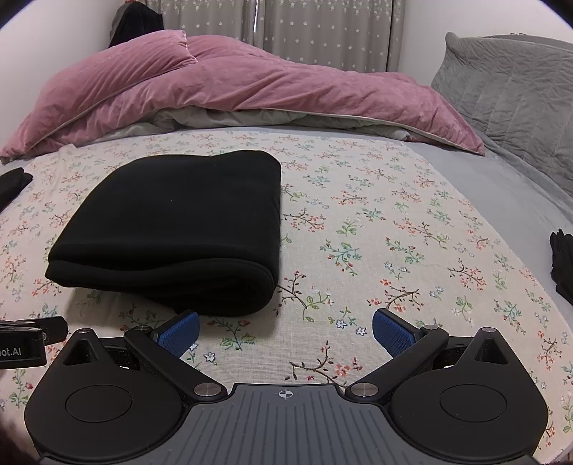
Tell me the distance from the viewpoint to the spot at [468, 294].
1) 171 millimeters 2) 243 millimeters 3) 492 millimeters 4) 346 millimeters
2) 243 millimeters
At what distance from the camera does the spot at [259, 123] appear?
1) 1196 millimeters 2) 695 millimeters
2) 695 millimeters
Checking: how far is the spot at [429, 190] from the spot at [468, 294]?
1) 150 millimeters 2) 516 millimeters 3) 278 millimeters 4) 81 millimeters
3) 278 millimeters
